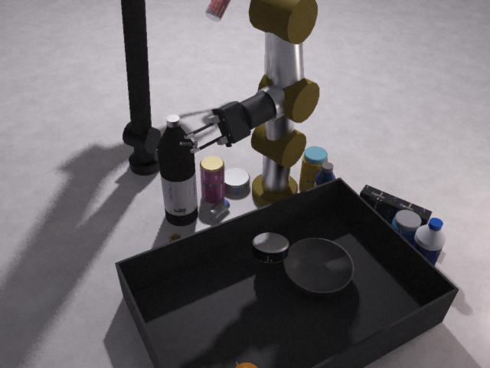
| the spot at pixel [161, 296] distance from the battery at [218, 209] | 0.29 metres |
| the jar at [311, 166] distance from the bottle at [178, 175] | 0.37 metres |
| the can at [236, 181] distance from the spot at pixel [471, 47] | 1.38 metres |
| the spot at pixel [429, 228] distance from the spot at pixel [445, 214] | 0.26 metres |
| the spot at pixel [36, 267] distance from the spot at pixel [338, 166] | 0.88 metres |
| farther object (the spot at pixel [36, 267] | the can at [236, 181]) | The can at [236, 181] |
